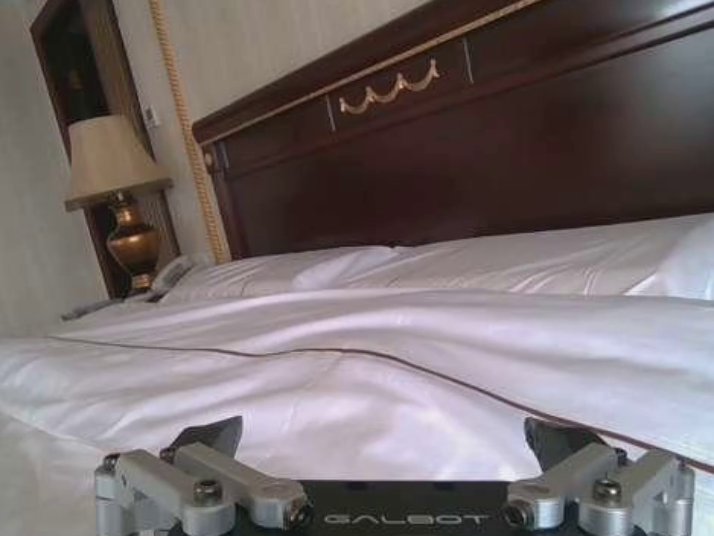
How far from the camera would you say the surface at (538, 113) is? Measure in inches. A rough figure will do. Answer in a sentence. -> In camera coordinates, the surface at (538, 113) has a depth of 47 in.
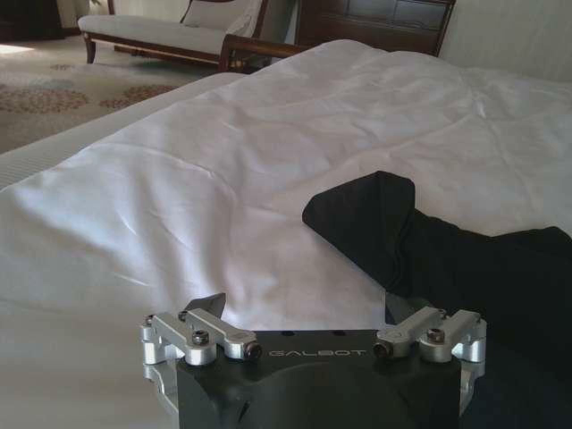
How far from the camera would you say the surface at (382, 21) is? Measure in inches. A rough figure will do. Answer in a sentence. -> In camera coordinates, the surface at (382, 21) has a depth of 105 in.
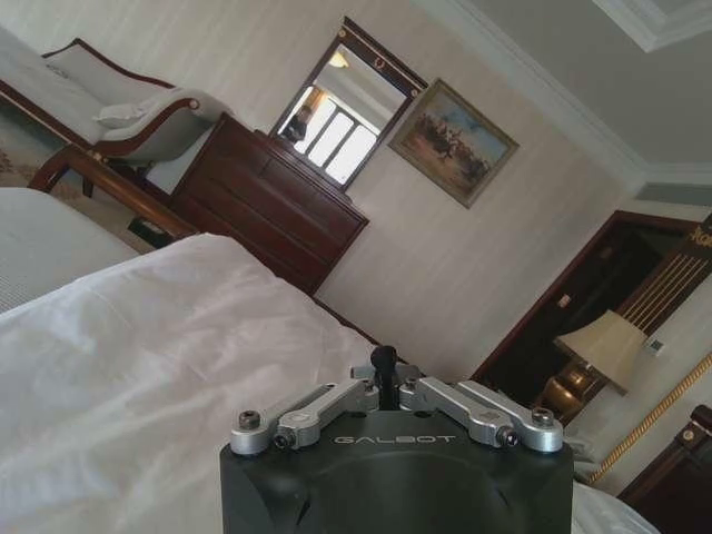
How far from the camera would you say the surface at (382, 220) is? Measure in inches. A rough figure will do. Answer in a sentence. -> In camera coordinates, the surface at (382, 220) has a depth of 133 in.
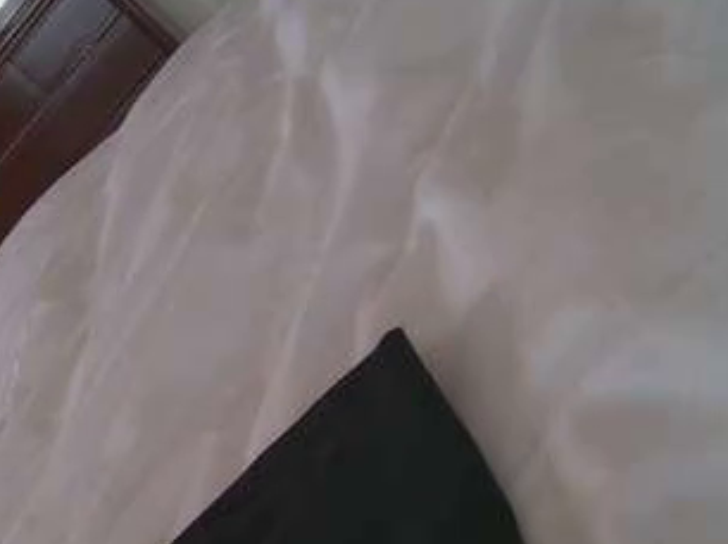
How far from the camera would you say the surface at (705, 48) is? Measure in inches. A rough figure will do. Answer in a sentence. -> In camera coordinates, the surface at (705, 48) has a depth of 14 in.
